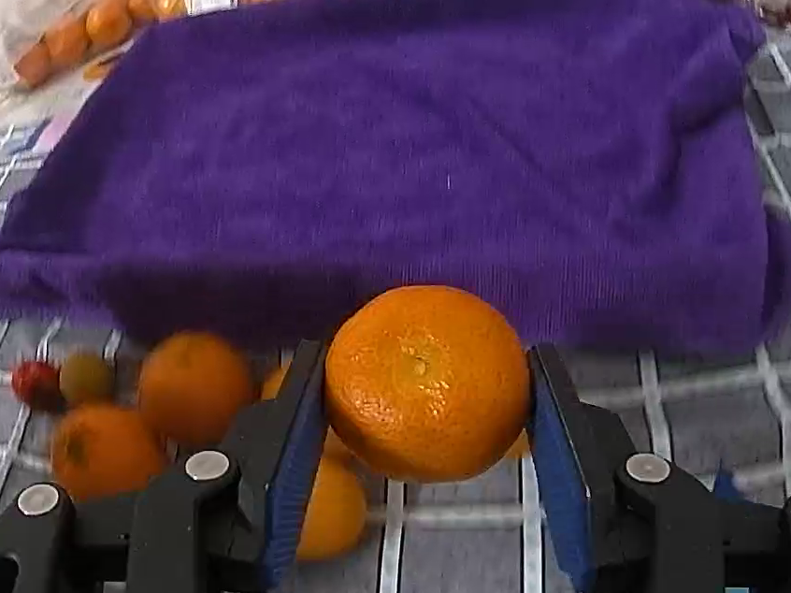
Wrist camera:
**Wider than 16 mm? I mean the mandarin.
a. No
b. Yes**
b.

